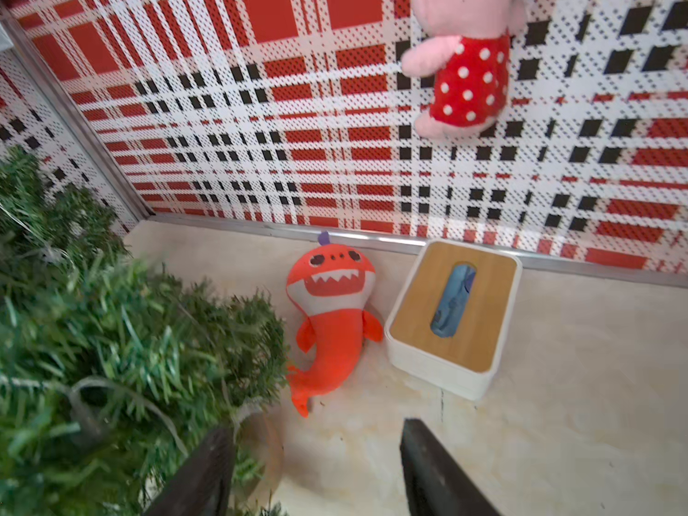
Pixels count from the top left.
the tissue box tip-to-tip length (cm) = 18.6
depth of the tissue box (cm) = 37.7
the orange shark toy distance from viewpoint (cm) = 40.0
